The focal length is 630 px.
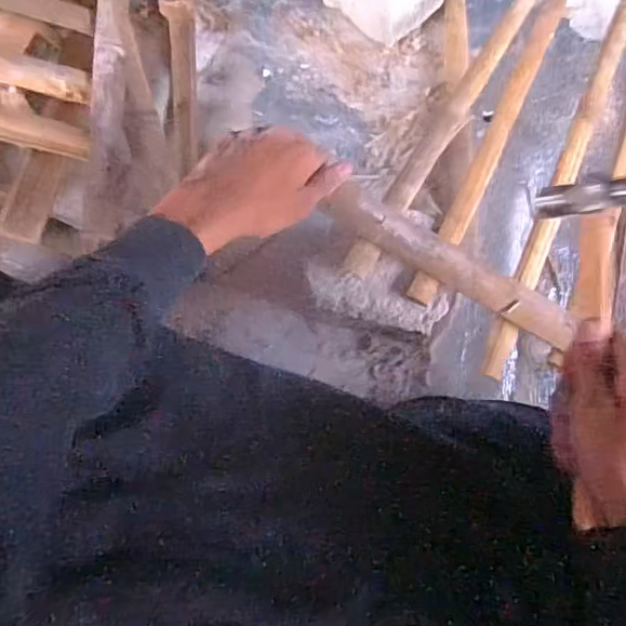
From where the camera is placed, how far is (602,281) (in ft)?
1.415

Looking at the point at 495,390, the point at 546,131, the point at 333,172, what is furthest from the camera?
the point at 546,131

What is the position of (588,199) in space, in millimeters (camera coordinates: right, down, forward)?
(194, -80, 432)

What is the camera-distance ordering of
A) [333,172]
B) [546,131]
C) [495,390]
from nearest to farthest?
1. [333,172]
2. [495,390]
3. [546,131]

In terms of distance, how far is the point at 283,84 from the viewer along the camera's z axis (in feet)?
2.436

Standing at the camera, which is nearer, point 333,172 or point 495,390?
point 333,172

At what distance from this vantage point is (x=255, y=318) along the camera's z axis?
0.662m

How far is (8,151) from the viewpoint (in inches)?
25.21

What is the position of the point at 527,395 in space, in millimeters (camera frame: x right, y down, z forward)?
(208, 79, 602)

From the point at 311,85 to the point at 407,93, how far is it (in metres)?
0.114

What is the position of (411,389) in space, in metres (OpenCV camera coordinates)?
(0.098, 0.075, 0.618)

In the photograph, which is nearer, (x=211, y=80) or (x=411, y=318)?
(x=411, y=318)

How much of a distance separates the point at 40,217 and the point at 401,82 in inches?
16.99

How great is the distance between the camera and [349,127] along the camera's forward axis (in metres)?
0.732

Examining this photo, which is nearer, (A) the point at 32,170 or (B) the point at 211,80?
(A) the point at 32,170

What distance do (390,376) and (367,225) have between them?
0.510 ft

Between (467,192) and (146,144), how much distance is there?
339 millimetres

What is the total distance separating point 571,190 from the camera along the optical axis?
1.472ft

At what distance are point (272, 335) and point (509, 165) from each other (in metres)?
0.333

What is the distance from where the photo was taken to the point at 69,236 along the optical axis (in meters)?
0.644

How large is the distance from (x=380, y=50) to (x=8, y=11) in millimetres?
406

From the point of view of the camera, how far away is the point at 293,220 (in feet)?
1.750

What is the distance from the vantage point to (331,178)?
55.4 cm
